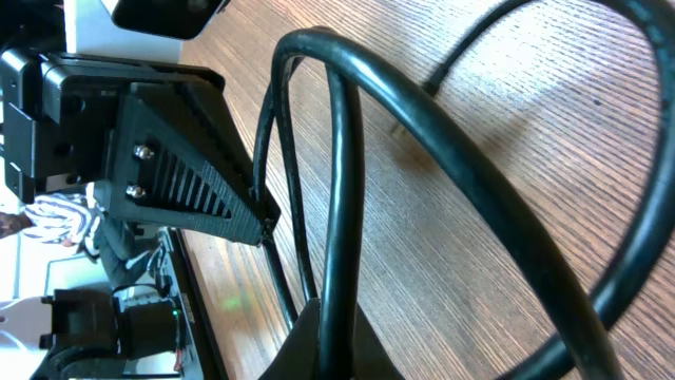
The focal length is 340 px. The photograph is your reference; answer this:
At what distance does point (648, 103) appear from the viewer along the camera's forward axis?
0.133 meters

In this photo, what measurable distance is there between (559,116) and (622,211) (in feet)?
0.157

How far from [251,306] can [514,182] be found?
11.17 inches

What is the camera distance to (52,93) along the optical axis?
0.124 metres

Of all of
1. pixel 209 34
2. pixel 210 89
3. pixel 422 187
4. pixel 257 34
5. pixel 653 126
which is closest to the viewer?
pixel 653 126

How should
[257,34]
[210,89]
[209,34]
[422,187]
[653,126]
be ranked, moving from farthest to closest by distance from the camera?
[209,34] > [257,34] > [422,187] > [210,89] > [653,126]

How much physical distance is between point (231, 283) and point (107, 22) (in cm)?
30.3

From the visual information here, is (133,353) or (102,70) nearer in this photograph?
(102,70)

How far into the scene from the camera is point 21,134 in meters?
0.131

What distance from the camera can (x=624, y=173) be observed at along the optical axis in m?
0.137

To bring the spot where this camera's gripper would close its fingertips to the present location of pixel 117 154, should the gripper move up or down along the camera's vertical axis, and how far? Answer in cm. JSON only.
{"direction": "up", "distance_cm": 5.0}

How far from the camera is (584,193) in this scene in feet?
0.482

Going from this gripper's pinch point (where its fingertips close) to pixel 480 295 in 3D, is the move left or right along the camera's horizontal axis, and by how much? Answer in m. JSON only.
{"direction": "right", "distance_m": 0.077}

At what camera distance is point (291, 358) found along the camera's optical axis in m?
0.061

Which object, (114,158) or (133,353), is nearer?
(114,158)

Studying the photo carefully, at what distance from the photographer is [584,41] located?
0.488 feet

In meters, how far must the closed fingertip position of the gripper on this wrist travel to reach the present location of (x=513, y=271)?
0.114

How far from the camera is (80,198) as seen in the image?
2089 millimetres

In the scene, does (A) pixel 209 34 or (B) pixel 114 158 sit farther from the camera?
(A) pixel 209 34

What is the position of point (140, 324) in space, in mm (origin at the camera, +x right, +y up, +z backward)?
(-225, -158, -394)

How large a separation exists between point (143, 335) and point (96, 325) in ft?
0.171

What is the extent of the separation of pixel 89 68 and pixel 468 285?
20.3cm

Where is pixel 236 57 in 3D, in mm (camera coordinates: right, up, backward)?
(-115, 155, -404)

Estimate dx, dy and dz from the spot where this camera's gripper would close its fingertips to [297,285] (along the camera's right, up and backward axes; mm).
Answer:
(-31, -49, -202)

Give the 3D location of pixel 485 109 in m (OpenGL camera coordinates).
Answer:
(0.080, 0.042, -0.180)

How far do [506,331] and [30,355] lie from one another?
0.391 m

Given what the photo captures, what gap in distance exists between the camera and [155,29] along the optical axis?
14.4cm
